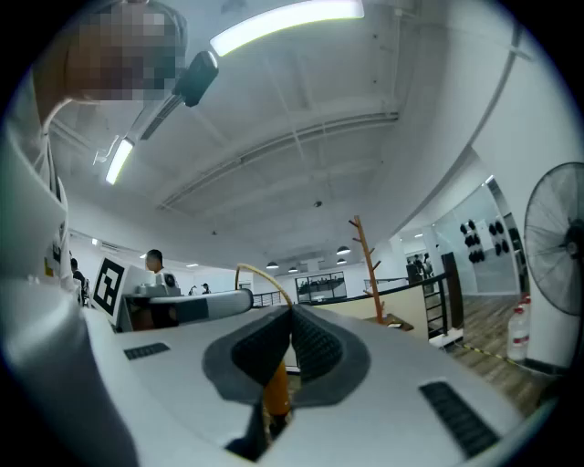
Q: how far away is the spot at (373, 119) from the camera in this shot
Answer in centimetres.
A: 162.8 centimetres.
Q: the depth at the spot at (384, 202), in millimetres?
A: 3218 millimetres.
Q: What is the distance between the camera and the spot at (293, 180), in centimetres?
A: 319.2 centimetres.
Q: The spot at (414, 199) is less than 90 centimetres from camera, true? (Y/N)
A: N.
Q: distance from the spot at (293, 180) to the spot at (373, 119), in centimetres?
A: 208.2 centimetres.
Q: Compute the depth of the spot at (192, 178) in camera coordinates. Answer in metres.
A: 2.353 metres.
